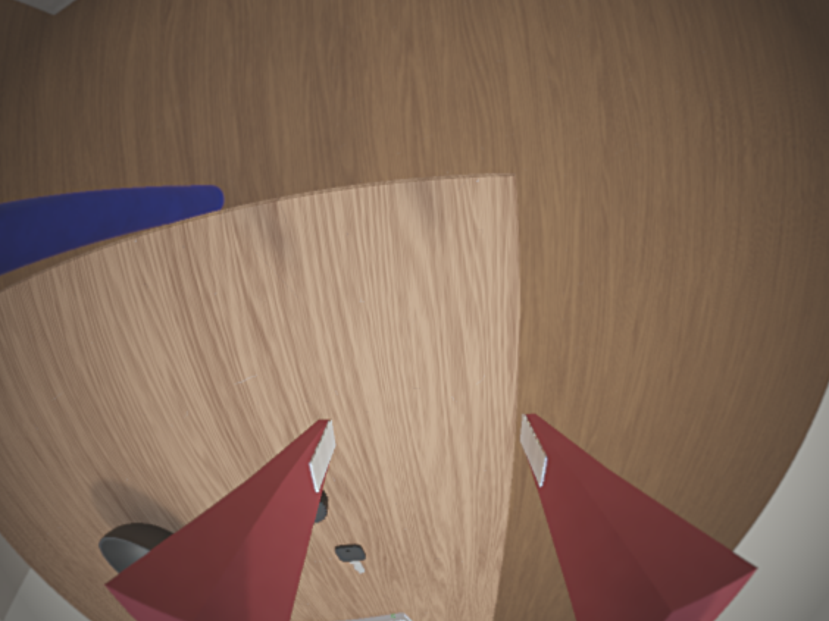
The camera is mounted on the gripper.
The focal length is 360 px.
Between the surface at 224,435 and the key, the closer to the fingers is the surface at 224,435.
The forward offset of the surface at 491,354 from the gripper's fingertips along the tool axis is 8.5cm.
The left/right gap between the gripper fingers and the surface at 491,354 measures 3.8cm to the right.
